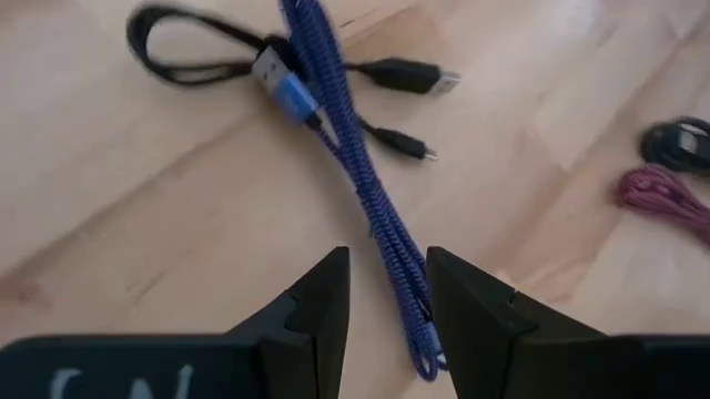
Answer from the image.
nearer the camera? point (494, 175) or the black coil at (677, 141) Point (494, 175)
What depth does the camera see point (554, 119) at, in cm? ~22.3 centimeters
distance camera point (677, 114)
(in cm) ~28.0 centimeters
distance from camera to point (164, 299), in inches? ~5.1 inches
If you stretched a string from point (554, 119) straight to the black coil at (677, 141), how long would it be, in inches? ~3.7 inches
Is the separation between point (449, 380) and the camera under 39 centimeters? Yes
